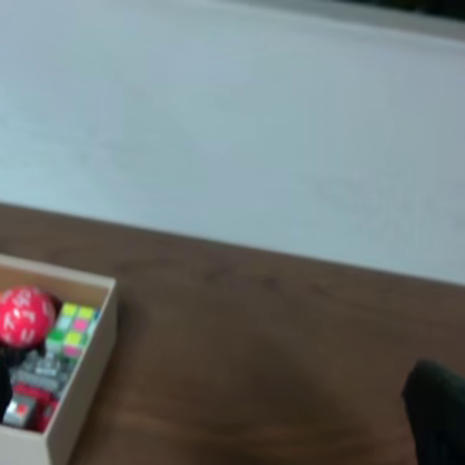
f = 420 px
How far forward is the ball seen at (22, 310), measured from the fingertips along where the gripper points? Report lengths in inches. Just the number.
11.2
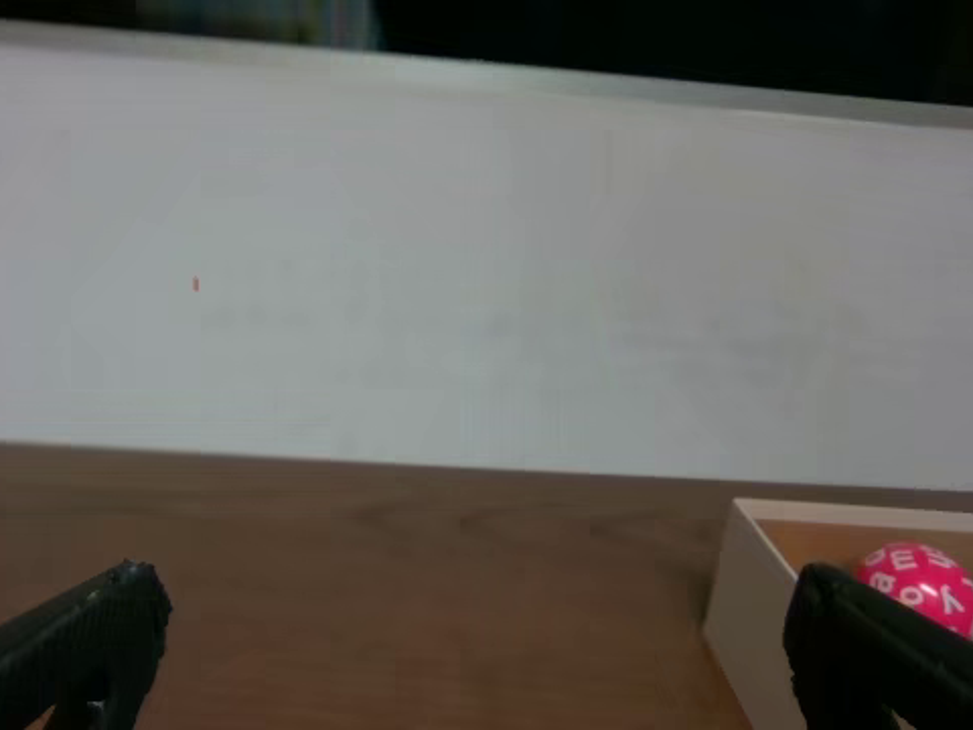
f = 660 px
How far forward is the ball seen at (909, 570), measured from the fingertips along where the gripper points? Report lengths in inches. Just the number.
8.1
